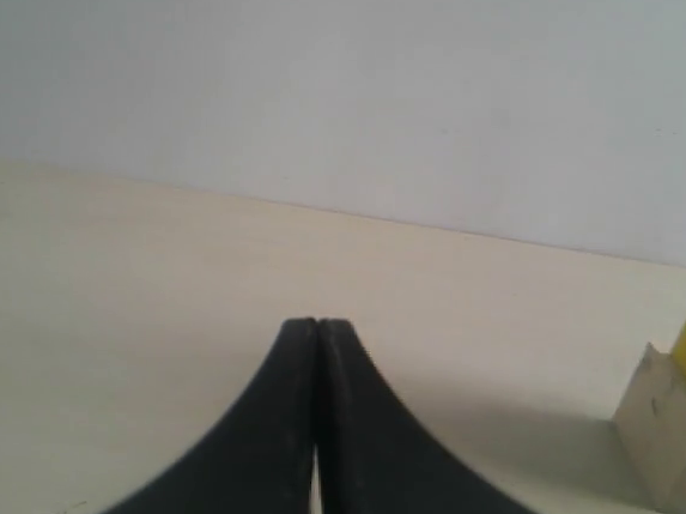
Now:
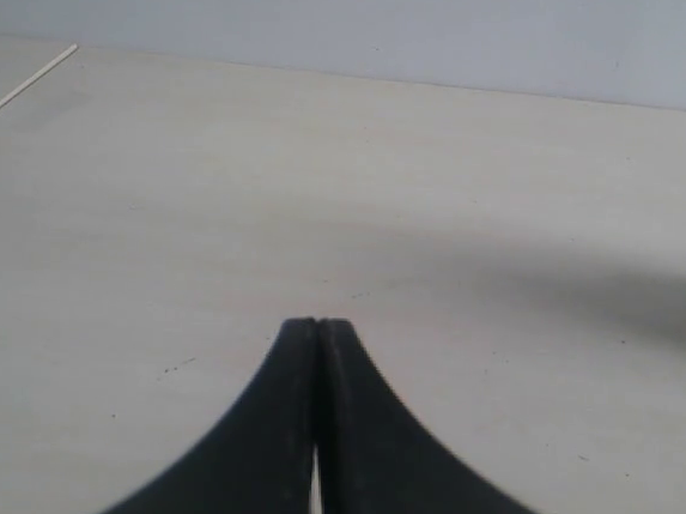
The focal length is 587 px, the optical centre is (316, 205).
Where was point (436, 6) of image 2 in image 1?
[342, 147]
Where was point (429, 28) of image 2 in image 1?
[335, 165]
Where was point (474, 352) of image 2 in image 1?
hidden
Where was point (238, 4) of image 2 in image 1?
[161, 130]
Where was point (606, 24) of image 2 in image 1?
[486, 174]
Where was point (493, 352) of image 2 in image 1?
hidden
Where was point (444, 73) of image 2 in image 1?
[349, 204]
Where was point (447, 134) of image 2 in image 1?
[348, 264]
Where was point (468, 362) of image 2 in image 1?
hidden
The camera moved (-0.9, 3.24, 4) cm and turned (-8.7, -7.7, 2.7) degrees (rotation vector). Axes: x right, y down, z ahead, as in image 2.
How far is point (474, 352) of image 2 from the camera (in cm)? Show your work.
In image 1: hidden, so can't triangulate
Estimated depth ≈ 34.3 cm
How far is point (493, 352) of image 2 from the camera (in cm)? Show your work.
In image 1: hidden, so can't triangulate
Estimated depth ≈ 34.4 cm
